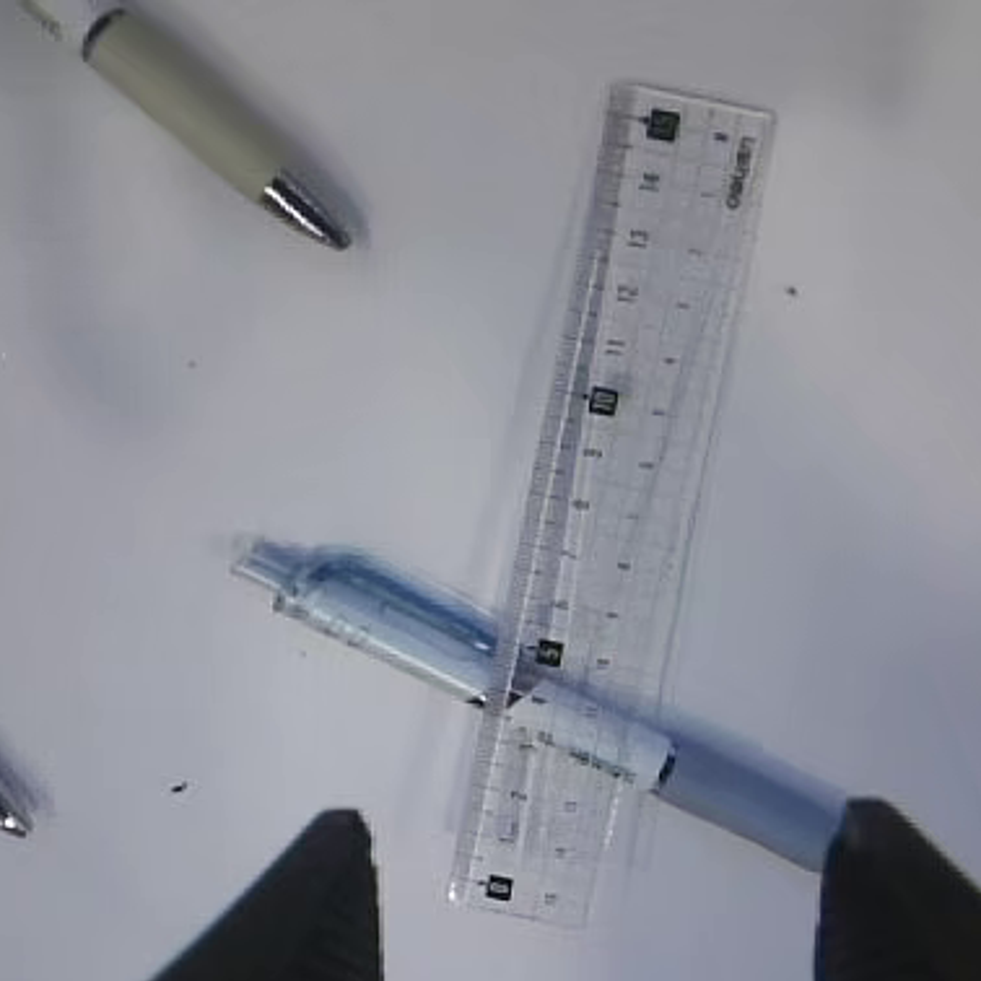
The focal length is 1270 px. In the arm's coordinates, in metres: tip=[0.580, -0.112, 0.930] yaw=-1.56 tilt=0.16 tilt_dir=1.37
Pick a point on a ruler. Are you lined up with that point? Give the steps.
Ruler: at (668, 234)
Going straight down, the gripper lands at: (681, 442)
Error right in the picture ≈ -0.004 m
Error up in the picture ≈ 0.038 m
Picture right, in the arm's axes = (cos(yaw), sin(yaw)) = (cos(-1.56), sin(-1.56)) = (0.011, -1.000)
Picture up, in the arm's axes = (-sin(yaw), cos(yaw)) = (1.000, 0.011)
Move = error right × picture right + error up × picture up = -0.004 × (0.011, -1.000) + 0.038 × (1.000, 0.011) = (0.038, 0.004) m
Target = tip + move = (0.580, -0.112) + (0.038, 0.004) = (0.618, -0.108) m
Length of the move = √(0.038² + 0.004²) = 0.038 m
Lined up (within 0.02 m)? 0.038 ≥ 0.02, so no
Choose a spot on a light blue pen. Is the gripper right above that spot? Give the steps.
Light blue pen: at (421, 629)
Going straight down, the gripper lands at: (681, 442)
Error right in the picture ≈ -0.049 m
Error up in the picture ≈ -0.037 m
Picture right, in the arm's axes = (cos(yaw), sin(yaw)) = (cos(-1.56), sin(-1.56)) = (0.011, -1.000)
Picture up, in the arm's axes = (-sin(yaw), cos(yaw)) = (1.000, 0.011)
Move = error right × picture right + error up × picture up = -0.049 × (0.011, -1.000) + (-0.037) × (1.000, 0.011) = (-0.038, 0.049) m
Target = tip + move = (0.580, -0.112) + (-0.038, 0.049) = (0.542, -0.063) m
Length of the move = √((-0.038)² + 0.049²) = 0.062 m
Lined up (within 0.02 m)? 0.062 ≥ 0.02, so no
